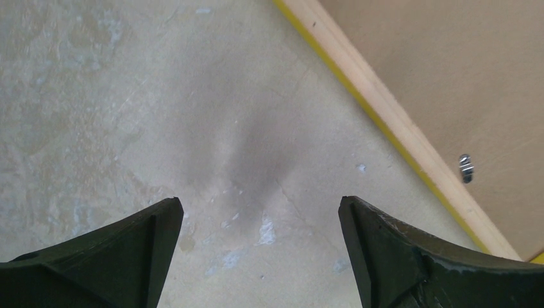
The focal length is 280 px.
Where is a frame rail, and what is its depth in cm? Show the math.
Pixel: (385, 109)
Opposite edges: (387, 137), (410, 119)
Apparent span = √((410 - 387)² + (137 - 119)²) = 29 px
Actual span ≈ 2.1 cm
Distance from the camera = focal length × actual span / apparent span = 280 × 2.1 / 29 = 20.3 cm
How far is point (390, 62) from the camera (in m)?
0.184
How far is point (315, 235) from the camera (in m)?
0.217
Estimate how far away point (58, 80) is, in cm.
17.3
